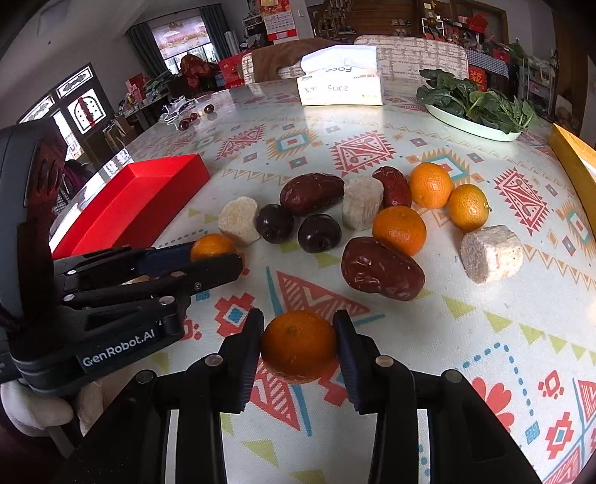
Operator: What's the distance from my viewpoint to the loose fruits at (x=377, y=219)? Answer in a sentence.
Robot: The loose fruits at (x=377, y=219) lie at roughly 141mm from the camera.
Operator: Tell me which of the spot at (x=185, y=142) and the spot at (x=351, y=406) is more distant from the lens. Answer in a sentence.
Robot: Of the spot at (x=185, y=142) and the spot at (x=351, y=406), the one with the larger depth is the spot at (x=185, y=142).
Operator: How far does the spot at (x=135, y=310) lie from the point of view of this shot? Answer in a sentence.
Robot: Seen from the camera, the spot at (x=135, y=310) lies at a depth of 77mm.
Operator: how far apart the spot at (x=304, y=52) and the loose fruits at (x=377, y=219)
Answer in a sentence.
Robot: The loose fruits at (x=377, y=219) lie at a distance from the spot at (x=304, y=52) of about 912mm.
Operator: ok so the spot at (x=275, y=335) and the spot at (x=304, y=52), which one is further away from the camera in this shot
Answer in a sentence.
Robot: Given the spot at (x=275, y=335) and the spot at (x=304, y=52), the farther one from the lens is the spot at (x=304, y=52).
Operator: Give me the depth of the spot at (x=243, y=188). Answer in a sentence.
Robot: From the viewpoint of this photo, the spot at (x=243, y=188) is 239mm away.
